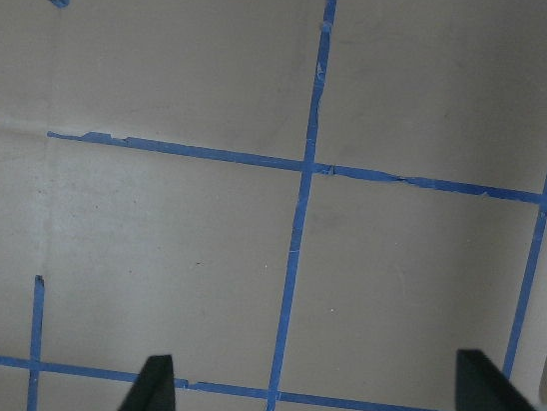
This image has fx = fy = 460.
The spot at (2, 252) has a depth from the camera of 18.2 inches.
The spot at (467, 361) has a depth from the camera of 5.4 inches.
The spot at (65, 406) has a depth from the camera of 19.4 inches.
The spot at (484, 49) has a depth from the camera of 17.0 inches.
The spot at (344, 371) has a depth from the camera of 19.1 inches.
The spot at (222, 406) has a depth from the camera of 19.4 inches.
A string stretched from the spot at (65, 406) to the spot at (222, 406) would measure 6.5 inches.
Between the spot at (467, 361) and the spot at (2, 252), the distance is 18.2 inches.
